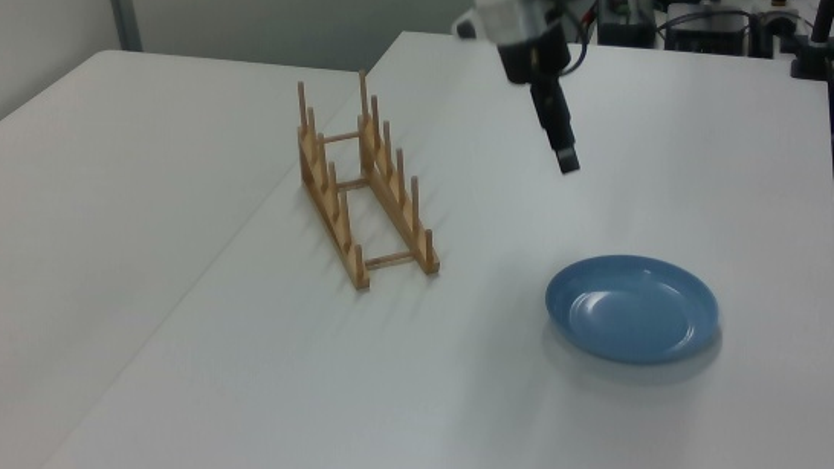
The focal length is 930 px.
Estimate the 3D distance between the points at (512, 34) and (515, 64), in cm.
4.1
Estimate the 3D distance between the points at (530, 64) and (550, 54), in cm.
2.4
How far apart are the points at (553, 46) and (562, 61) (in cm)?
2.2
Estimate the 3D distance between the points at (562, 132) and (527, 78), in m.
0.138
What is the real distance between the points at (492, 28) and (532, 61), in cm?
5.8
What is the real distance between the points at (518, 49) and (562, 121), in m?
0.093
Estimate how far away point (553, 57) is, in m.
1.031
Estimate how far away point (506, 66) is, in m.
1.059
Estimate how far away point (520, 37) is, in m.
1.011
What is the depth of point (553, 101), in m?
1.024
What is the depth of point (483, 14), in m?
1.023
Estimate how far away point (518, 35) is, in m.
1.011
